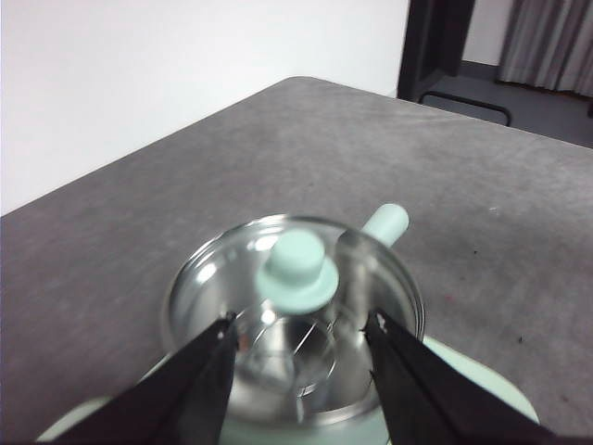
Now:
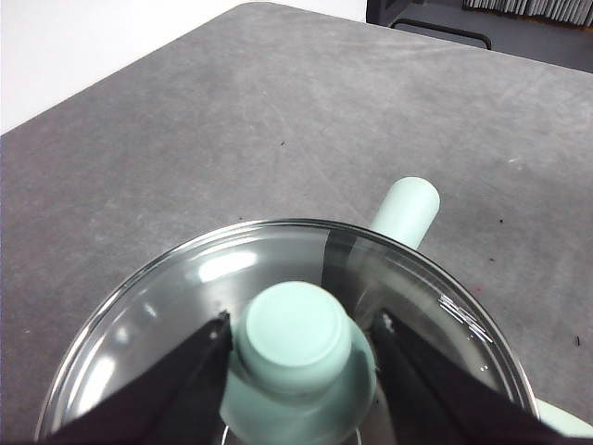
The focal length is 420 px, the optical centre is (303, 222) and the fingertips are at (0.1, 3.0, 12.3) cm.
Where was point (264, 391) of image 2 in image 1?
[281, 278]
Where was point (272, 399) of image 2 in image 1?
[285, 283]
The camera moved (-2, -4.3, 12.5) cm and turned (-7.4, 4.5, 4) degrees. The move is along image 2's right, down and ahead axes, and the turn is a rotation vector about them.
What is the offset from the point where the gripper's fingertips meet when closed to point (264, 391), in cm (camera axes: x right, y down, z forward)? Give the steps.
In image 1: (281, 278)
Lens distortion: small
Without the rotation = (281, 278) rotated by (7.4, -4.5, -4) degrees = (250, 226)
Disparity in y = 226 - 391 = -165 px
Pixels from centre = 226 - 222 = 4 px
Depth = (focal length * move down - pixels from centre * move ahead) / disparity = (420 * (-4.3) - 4 * 12.5) / (-165) = (-1806 - 50) / (-165) = -1856 / (-165) = 11.2 cm
Right of the camera = (x - centre x) * depth / focal length = (264 - 303) * 11.2 / 420 = -1.0 cm
Down from the camera = (y - centre y) * depth / focal length = (391 - 222) * 11.2 / 420 = 4.5 cm
From the fingertips = (right, down, depth) - fingertips = (-1.0, 4.5, 11.2) - (0.1, 3.0, 12.3) = (-1.1, 1.5, -1.1) cm
Between the fingers? maybe
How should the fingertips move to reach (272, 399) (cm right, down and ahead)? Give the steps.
In image 1: (285, 283)
Lens distortion: small
Without the rotation = (285, 283) rotated by (7.4, -4.5, -4) degrees = (255, 231)
Disparity in y = 231 - 399 = -168 px
Pixels from centre = 231 - 222 = 9 px
Depth = (focal length * move down - pixels from centre * move ahead) / disparity = (420 * (-4.3) - 9 * 12.5) / (-168) = (-1806 - 112.5) / (-168) = -1918.5 / (-168) = 11.4 cm
Right of the camera = (x - centre x) * depth / focal length = (272 - 303) * 11.4 / 420 = -0.8 cm
Down from the camera = (y - centre y) * depth / focal length = (399 - 222) * 11.4 / 420 = 4.8 cm
From the fingertips = (right, down, depth) - fingertips = (-0.8, 4.8, 11.4) - (0.1, 3.0, 12.3) = (-0.9, 1.8, -0.9) cm
Between the fingers? maybe
